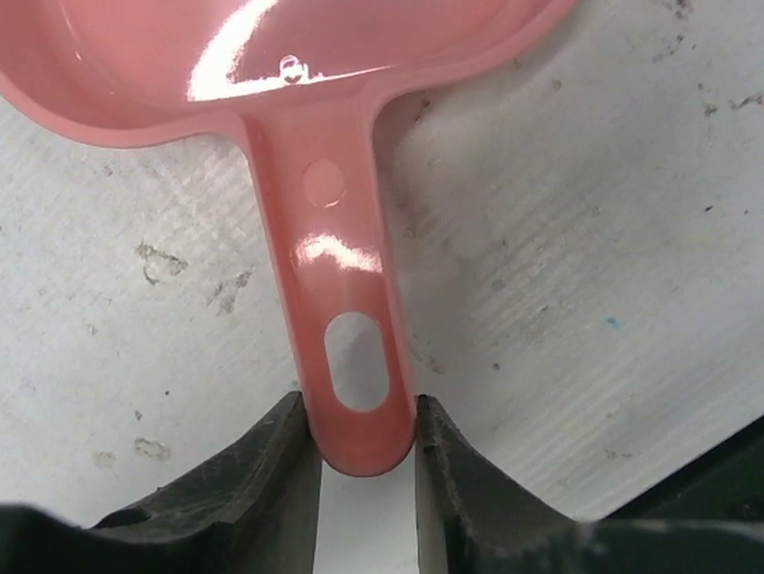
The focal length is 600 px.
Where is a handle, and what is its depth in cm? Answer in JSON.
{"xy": [309, 141], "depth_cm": 12.2}
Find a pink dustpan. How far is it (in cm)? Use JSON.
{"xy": [277, 75], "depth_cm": 14.8}
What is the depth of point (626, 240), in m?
0.160
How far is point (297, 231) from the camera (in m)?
0.127
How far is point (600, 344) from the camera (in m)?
0.169
